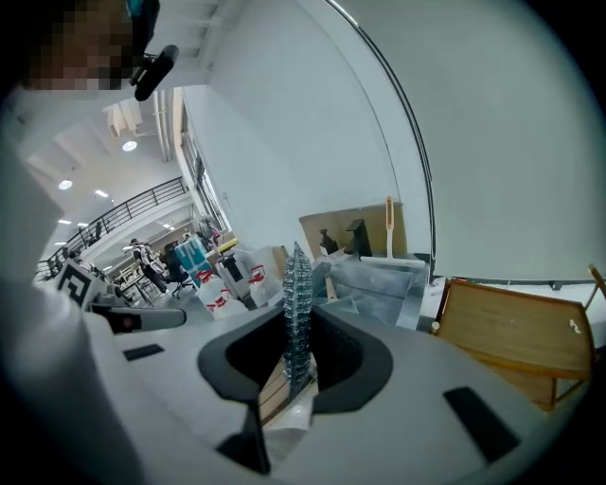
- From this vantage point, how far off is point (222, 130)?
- 45.7in
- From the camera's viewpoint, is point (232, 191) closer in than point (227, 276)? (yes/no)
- no
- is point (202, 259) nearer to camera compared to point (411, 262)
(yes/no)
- no
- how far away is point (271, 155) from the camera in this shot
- 33.8in
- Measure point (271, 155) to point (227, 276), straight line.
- 44.9in
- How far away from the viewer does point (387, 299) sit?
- 19.4in
